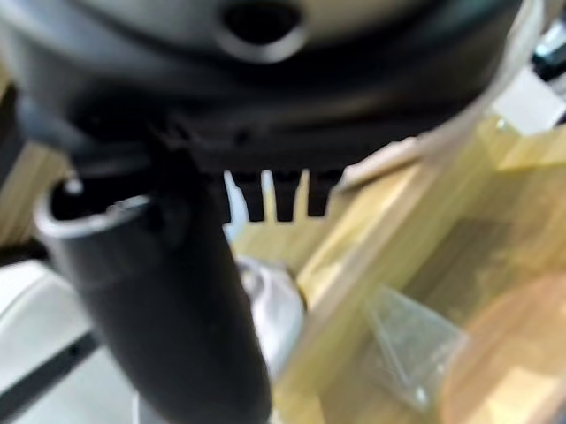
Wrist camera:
Tell me if the spot at pixel (255, 189) is beyond 5 cm from the camera. Reply YES or NO.

YES

checking depth order, the spot at pixel (118, 355) or the spot at pixel (538, 368) nearer the camera?

The spot at pixel (118, 355)

Is the distance from the camera to the spot at pixel (68, 254) smaller than the distance from the camera to the spot at pixel (415, 170)? Reply YES or NO.

YES

Tell me the distance between the camera and the spot at pixel (517, 361). (Unit: cm)

20.8 cm

From this vantage point, how far off is the spot at pixel (225, 248) in cm?

6.6 cm

Judging from the image, how far is the spot at pixel (68, 254) from the spot at pixel (517, 361) in cm?

29.4 cm

What's the 3D distance the spot at pixel (415, 170) to the spot at pixel (255, 189) in cm?

11.2 cm

